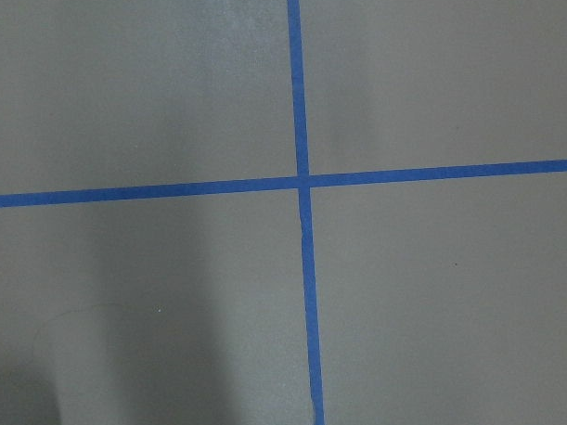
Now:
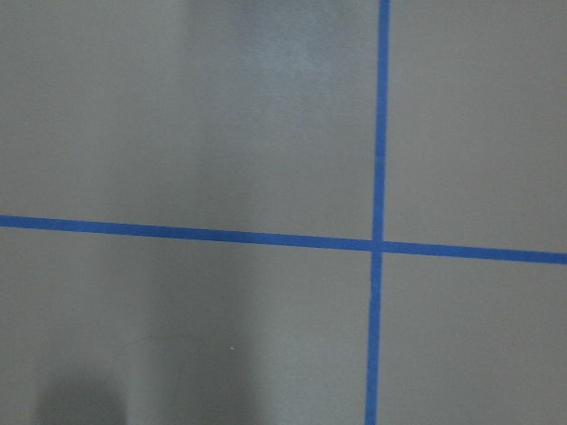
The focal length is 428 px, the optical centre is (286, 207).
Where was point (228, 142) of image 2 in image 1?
[61, 93]
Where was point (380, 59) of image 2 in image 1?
out of view
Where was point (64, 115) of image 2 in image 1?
out of view
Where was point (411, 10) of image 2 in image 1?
out of view
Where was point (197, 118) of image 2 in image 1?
[20, 73]
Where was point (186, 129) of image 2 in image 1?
[11, 88]
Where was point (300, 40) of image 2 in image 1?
out of view
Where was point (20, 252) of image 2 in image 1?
out of view
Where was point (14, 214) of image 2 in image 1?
out of view
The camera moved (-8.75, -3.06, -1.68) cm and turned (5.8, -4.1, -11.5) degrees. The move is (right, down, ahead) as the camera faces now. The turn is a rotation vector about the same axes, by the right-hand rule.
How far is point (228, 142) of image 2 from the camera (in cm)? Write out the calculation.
In image 1: (61, 93)
Lens distortion: small
With the camera's turn undone = (61, 93) rotated by (-5.8, 4.1, 11.5) degrees = (125, 104)
Shift in x = 125 - 228 = -103 px
Pixels from centre = 125 - 286 = -161 px
Depth = (focal length * move right - pixels from centre * move ahead) / shift = (428 * (-8.75) - (-161) * (-1.68)) / (-103) = (-3745 - 270.48) / (-103) = -4015.48 / (-103) = 39.0 cm
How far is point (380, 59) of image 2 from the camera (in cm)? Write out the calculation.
In image 1: out of view, so can't triangulate
Depth by eye ≈ 39.3 cm
